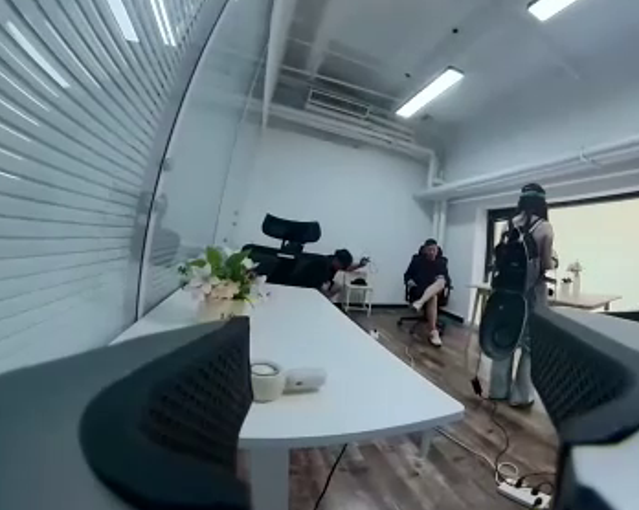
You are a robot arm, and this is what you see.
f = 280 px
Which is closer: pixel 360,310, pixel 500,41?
pixel 500,41
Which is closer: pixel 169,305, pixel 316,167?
pixel 169,305
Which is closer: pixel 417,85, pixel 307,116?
pixel 417,85
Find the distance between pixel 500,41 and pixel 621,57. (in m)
1.37
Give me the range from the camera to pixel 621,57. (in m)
1.21
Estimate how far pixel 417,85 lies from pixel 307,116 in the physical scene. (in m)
1.70
